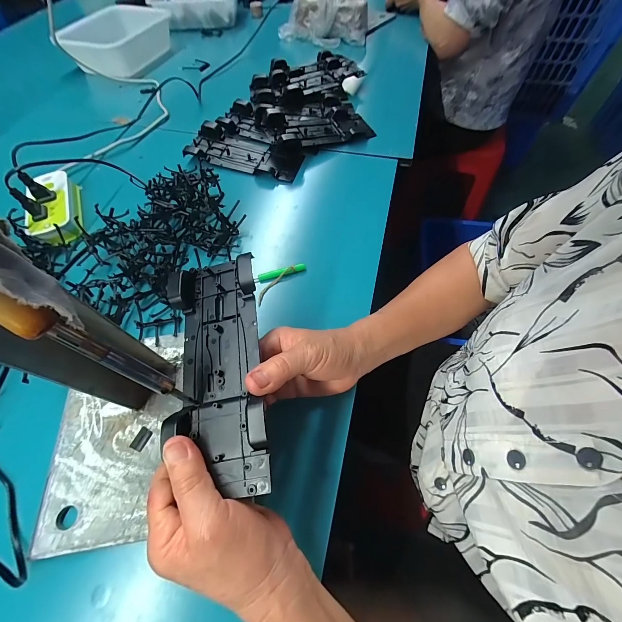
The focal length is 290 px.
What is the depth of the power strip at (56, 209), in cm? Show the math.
Opposite edges: (57, 170), (57, 244)
Physical size ≈ 11.2 cm
Size in the image = 244 - 170 = 74 px
Distance = focal length · physical size / size in the image = 290 · 11.2 / 74 = 43.9 cm
